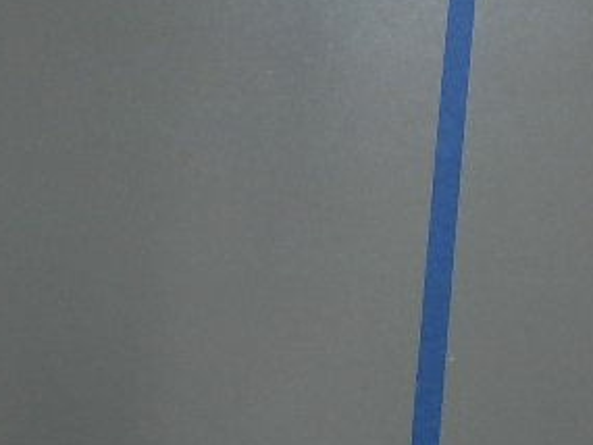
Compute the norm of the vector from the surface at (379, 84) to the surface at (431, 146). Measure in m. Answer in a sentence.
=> The surface at (379, 84) and the surface at (431, 146) sit about 0.031m from each other.
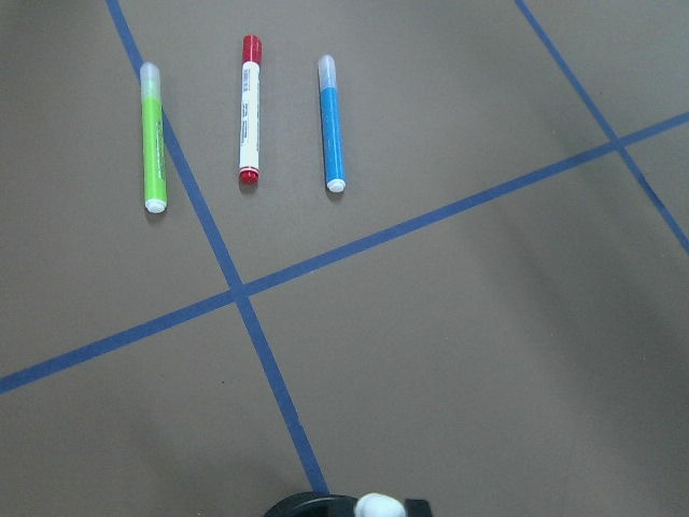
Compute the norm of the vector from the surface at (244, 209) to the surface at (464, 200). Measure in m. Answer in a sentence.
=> The surface at (244, 209) and the surface at (464, 200) sit about 0.202m from each other.
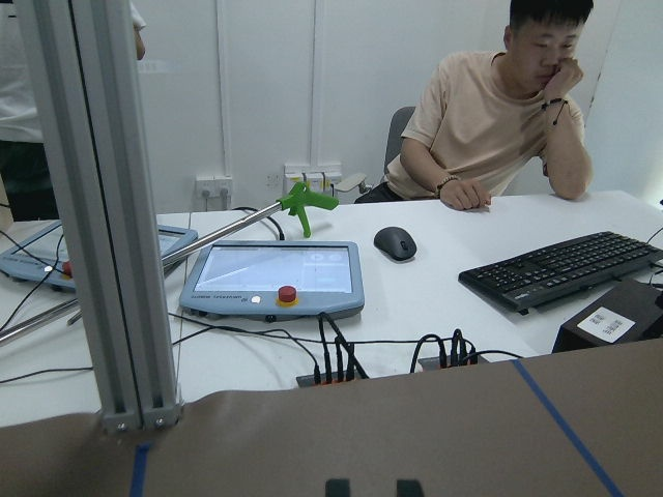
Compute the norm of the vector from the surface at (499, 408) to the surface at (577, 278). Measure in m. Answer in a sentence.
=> The surface at (499, 408) and the surface at (577, 278) sit about 0.479m from each other.
